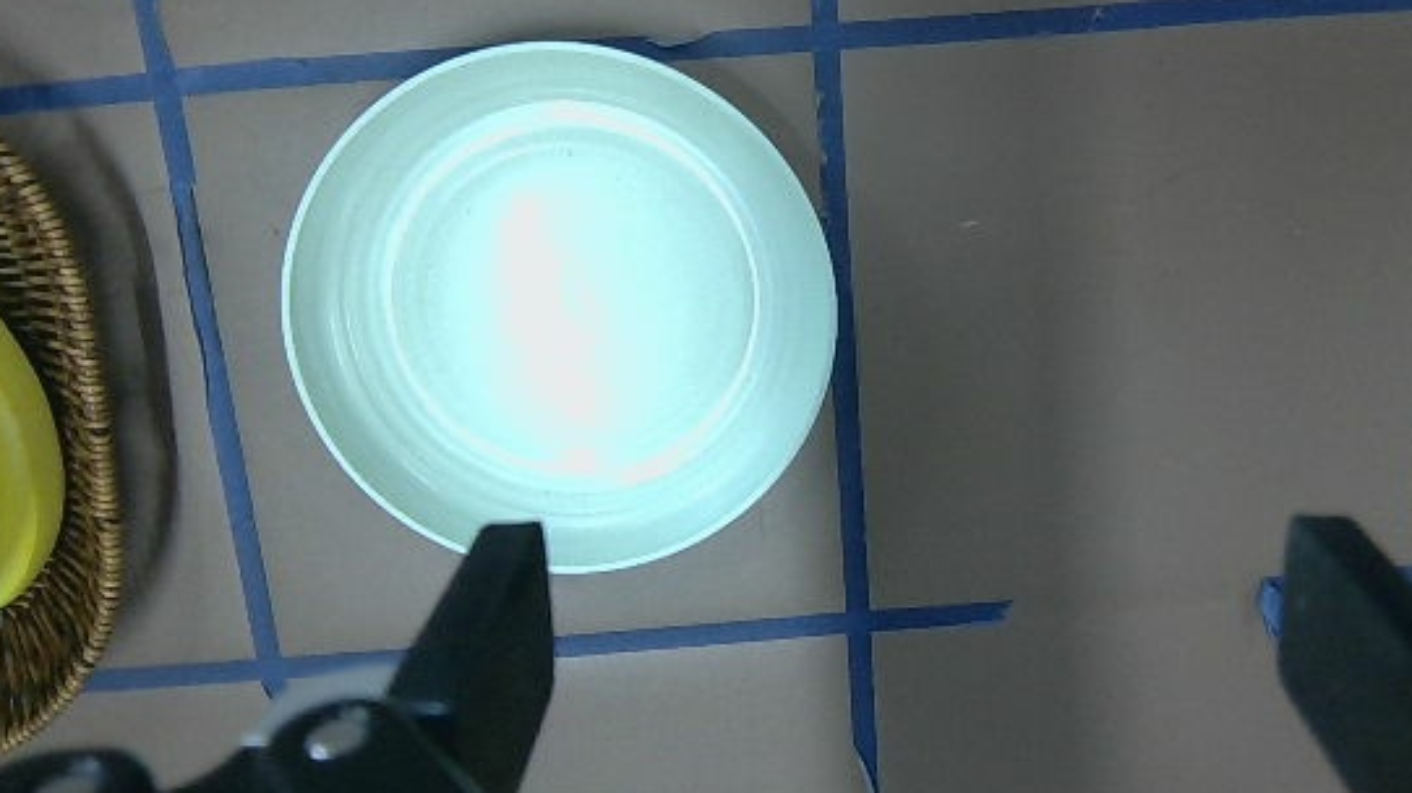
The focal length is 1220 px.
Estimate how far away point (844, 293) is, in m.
0.47
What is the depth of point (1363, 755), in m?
0.12
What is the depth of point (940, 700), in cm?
51.0
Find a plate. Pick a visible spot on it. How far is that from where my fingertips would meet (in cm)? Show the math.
Where the fingertips would meet: pixel (913, 553), depth ≈ 15.9 cm
Plate: pixel (562, 311), depth ≈ 45.7 cm
Forward = object depth − fingertip depth = 45.7 − 15.9 = 29.8 cm
Right of the fingertips ≈ -11.0 cm
Down from the fingertips ≈ -1.8 cm
Distance = √(forward² + right² + down²) = √(29.8² + (-11.0)² + (-1.8)²) = 31.8 cm
